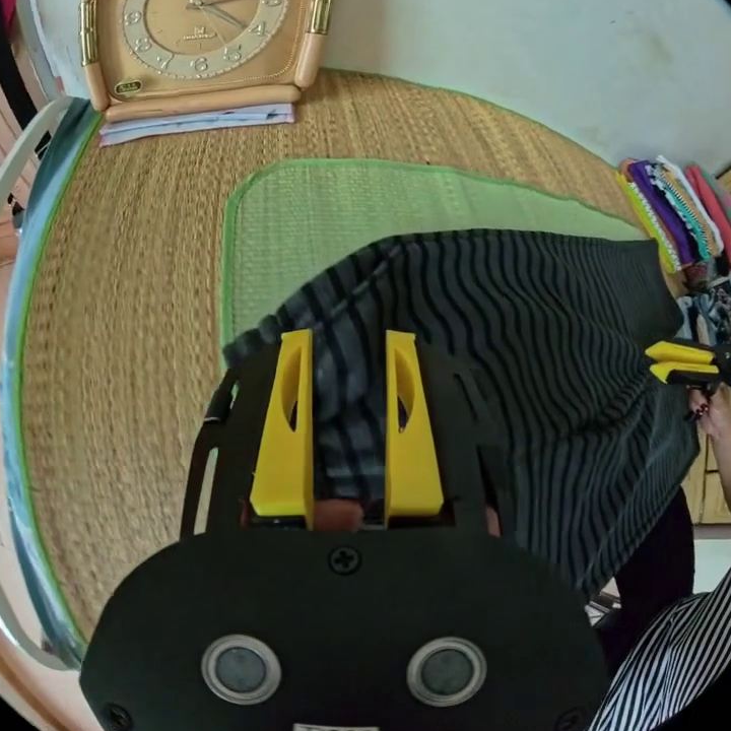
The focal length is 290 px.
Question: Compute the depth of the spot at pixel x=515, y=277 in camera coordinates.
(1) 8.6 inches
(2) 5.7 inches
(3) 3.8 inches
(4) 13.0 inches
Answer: 4

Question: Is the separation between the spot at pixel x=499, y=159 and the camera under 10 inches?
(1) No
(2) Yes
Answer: 1

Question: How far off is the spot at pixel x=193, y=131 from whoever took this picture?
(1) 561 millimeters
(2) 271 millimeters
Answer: 2

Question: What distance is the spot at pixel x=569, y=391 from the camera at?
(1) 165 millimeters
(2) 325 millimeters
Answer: 2

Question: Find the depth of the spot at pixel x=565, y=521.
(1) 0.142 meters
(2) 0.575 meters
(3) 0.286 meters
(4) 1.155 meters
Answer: 3

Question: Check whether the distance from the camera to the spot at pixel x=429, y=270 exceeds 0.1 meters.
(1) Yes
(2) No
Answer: 1

